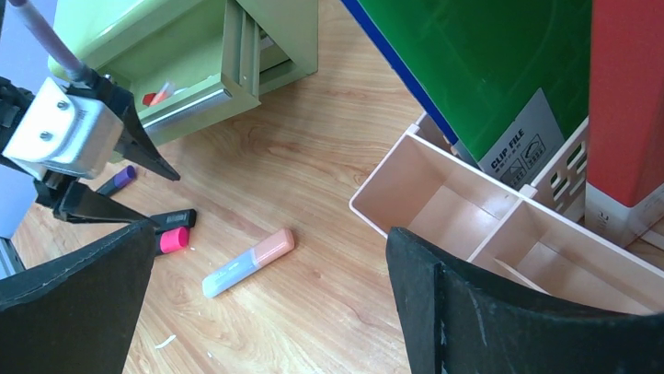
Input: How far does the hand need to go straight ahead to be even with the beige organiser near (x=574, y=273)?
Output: Something like 35 mm.
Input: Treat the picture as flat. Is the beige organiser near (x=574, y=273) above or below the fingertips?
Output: In the picture, the beige organiser near (x=574, y=273) is below the fingertips.
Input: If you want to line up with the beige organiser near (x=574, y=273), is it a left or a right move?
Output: Right, no doubt.
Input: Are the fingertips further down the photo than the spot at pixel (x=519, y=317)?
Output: No.
